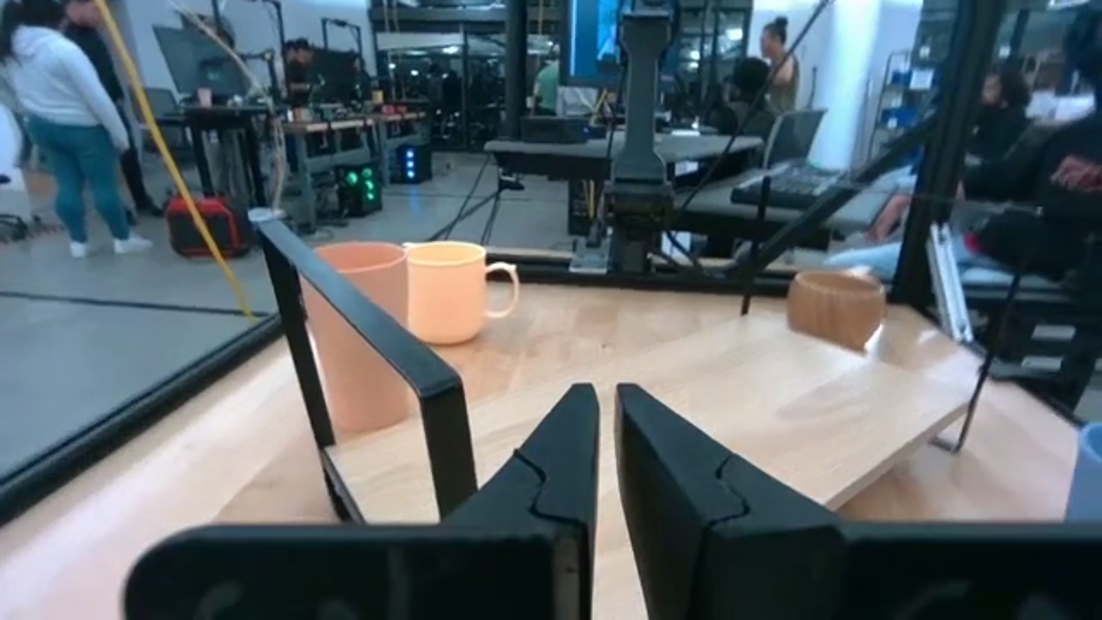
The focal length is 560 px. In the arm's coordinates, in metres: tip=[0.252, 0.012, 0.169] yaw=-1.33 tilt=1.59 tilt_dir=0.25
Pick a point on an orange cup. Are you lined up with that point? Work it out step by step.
Orange cup: at (365, 386)
Going straight down, the gripper lands: below the picture
Gap right in the picture ≈ -0.149 m
Gap up in the picture ≈ 0.273 m
Picture right, in the arm's axes = (cos(yaw), sin(yaw)) = (cos(-1.33), sin(-1.33)) = (0.238, -0.971)
Picture up, in the arm's axes = (-sin(yaw), cos(yaw)) = (0.971, 0.238)
Move = gap right · picture right + gap up · picture up = -0.149 · (0.238, -0.971) + 0.273 · (0.971, 0.238) = (0.230, 0.210) m
Target = tip + move = (0.252, 0.012) + (0.230, 0.210) = (0.482, 0.222) m
Distance to move = √(0.230² + 0.210²) = 0.311 m
Lined up (within 0.02 m)? 0.311 ≥ 0.02, so no
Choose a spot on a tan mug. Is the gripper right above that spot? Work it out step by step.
Tan mug: at (450, 269)
Going straight down, the gripper lands: below the picture
Gap right in the picture ≈ -0.113 m
Gap up in the picture ≈ 0.422 m
Picture right, in the arm's axes = (cos(yaw), sin(yaw)) = (cos(-1.33), sin(-1.33)) = (0.238, -0.971)
Picture up, in the arm's axes = (-sin(yaw), cos(yaw)) = (0.971, 0.238)
Move = gap right · picture right + gap up · picture up = -0.113 · (0.238, -0.971) + 0.422 · (0.971, 0.238) = (0.383, 0.210) m
Target = tip + move = (0.252, 0.012) + (0.383, 0.210) = (0.635, 0.222) m
Distance to move = √(0.383² + 0.210²) = 0.437 m
Lined up (within 0.02 m)? 0.437 ≥ 0.02, so no
